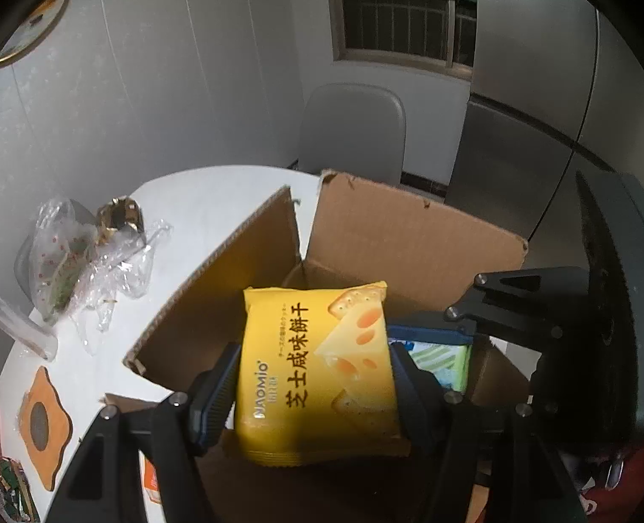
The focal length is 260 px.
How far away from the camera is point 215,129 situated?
3.796 feet

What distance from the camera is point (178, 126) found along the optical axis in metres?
0.954

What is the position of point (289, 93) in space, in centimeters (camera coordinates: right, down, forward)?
(-21.7, -116.8, 152.0)

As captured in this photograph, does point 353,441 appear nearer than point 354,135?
Yes

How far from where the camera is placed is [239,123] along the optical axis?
1.286 metres

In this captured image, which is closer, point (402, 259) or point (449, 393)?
point (449, 393)

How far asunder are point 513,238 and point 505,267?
0.064ft

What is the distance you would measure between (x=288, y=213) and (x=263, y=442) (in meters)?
0.125

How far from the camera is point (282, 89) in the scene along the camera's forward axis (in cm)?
144.3

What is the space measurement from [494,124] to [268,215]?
905 millimetres

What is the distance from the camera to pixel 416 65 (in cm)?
119.8

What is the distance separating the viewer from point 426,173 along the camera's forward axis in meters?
1.763

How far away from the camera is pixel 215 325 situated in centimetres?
13.1

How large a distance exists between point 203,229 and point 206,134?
99.6cm

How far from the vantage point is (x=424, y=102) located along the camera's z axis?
1.353 meters

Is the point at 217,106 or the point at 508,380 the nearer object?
the point at 508,380

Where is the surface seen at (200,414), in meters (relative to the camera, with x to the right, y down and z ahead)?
(-0.037, 0.046, 0.063)

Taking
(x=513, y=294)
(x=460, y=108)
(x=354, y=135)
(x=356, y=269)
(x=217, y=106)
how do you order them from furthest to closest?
(x=460, y=108) → (x=217, y=106) → (x=354, y=135) → (x=356, y=269) → (x=513, y=294)

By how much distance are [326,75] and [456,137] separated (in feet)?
3.172

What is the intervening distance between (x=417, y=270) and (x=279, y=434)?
0.425 feet

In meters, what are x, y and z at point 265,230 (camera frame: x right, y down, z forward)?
(-0.032, -0.018, 0.143)

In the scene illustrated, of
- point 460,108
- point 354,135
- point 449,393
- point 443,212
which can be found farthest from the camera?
point 460,108

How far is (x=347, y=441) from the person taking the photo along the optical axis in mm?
80
